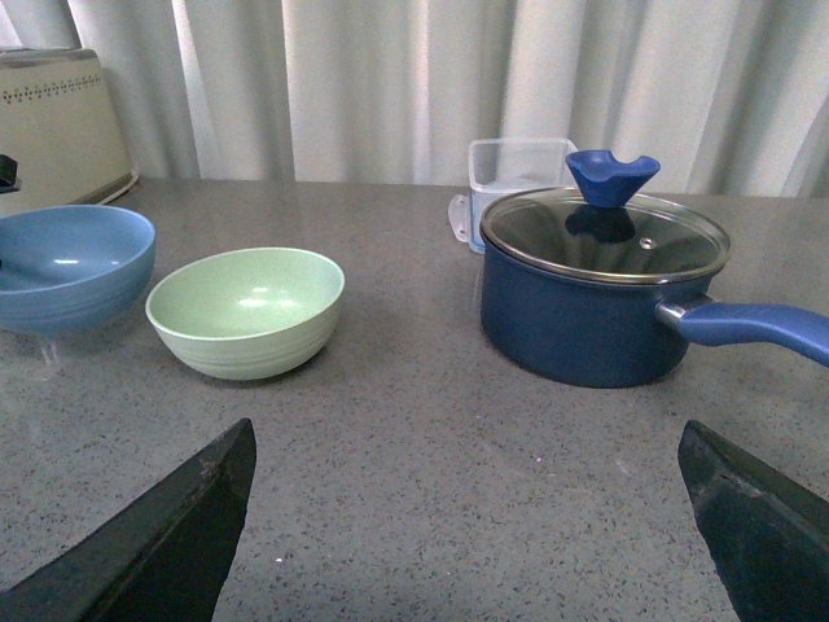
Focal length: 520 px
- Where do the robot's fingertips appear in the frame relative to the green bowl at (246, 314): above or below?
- In the frame, the robot's fingertips are below the green bowl at (246, 314).
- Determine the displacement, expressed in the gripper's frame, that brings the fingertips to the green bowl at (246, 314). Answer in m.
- It's 0.146 meters to the left, 0.138 meters down and 0.287 meters forward in the gripper's frame.
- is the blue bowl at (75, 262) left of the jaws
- Yep.
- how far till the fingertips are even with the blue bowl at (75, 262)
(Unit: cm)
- The blue bowl at (75, 262) is 31.8 centimeters ahead.
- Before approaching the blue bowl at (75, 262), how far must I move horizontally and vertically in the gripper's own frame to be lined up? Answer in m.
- The alignment correction needed for the blue bowl at (75, 262) in the gripper's own frame is 0.294 meters to the left and 0.105 meters down.
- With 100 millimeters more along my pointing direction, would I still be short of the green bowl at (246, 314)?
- Yep.
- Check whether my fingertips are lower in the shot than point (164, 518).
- Nope.
